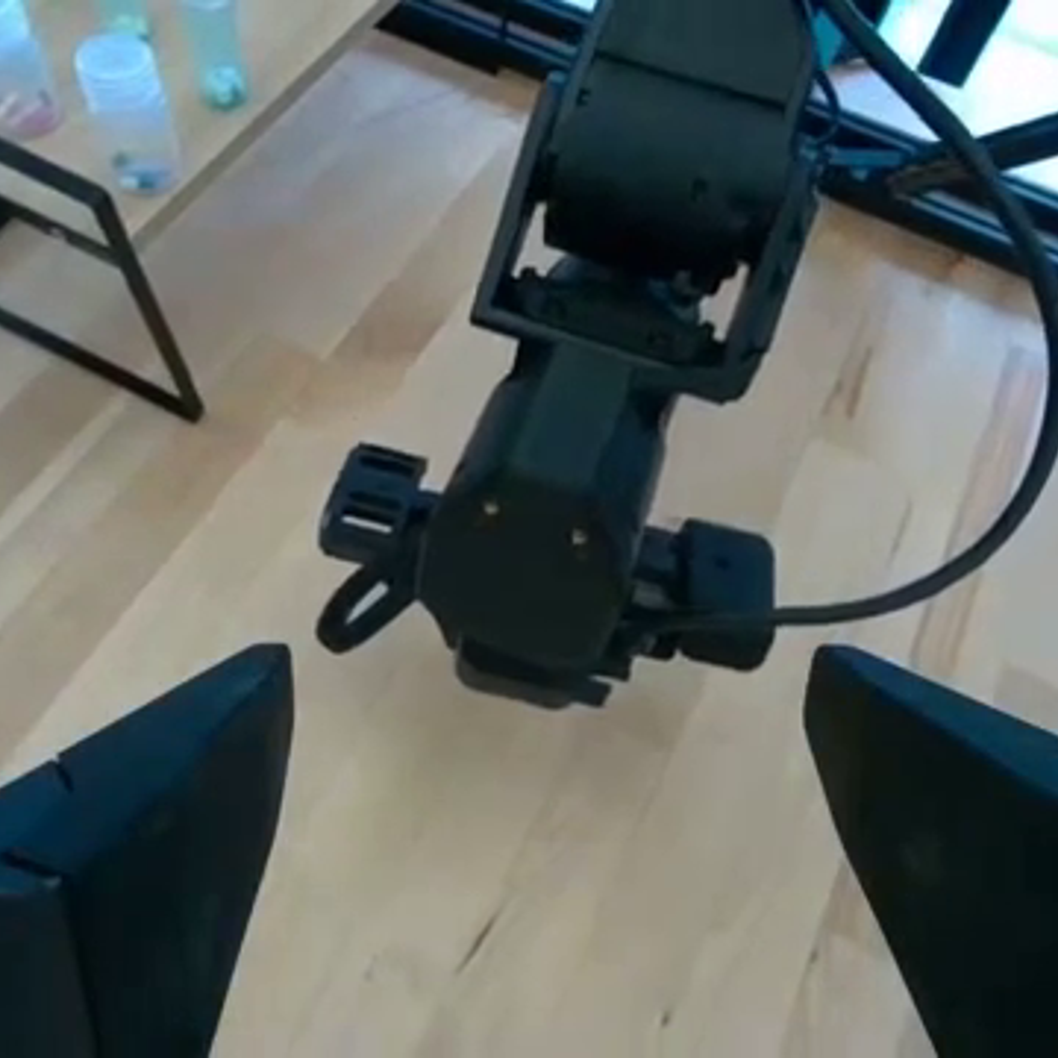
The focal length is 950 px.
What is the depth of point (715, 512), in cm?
55.1
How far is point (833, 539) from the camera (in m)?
0.546
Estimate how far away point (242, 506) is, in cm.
53.5
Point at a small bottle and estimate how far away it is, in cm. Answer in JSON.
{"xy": [116, 69], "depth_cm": 39.8}
